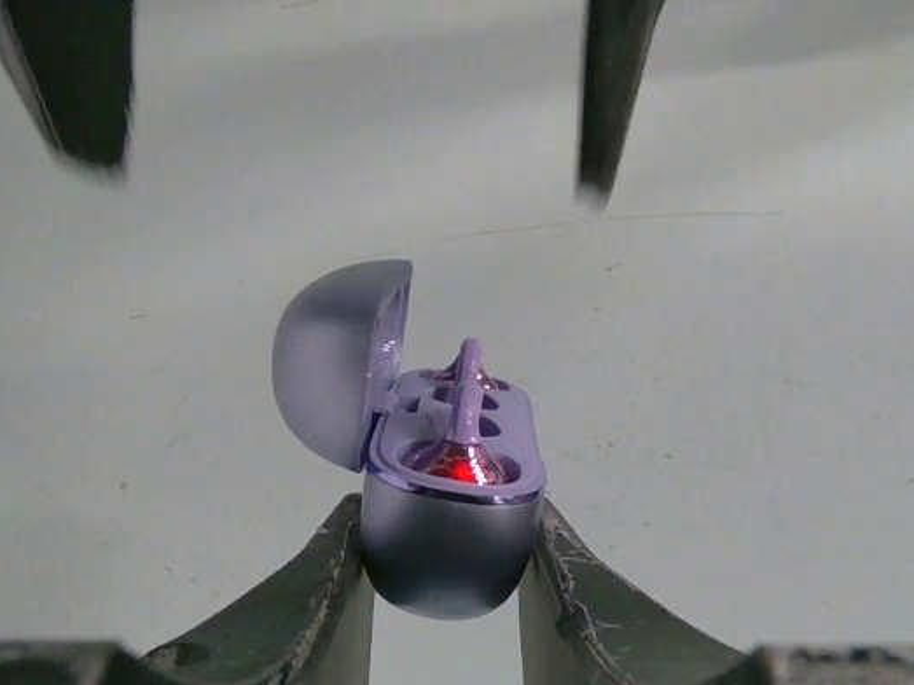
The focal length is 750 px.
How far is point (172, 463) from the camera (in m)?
0.416
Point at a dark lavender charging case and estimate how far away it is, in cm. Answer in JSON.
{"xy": [450, 532], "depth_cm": 10.6}
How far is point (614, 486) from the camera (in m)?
0.369
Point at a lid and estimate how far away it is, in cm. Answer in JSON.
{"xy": [341, 327], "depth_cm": 10.9}
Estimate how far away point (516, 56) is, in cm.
46.0
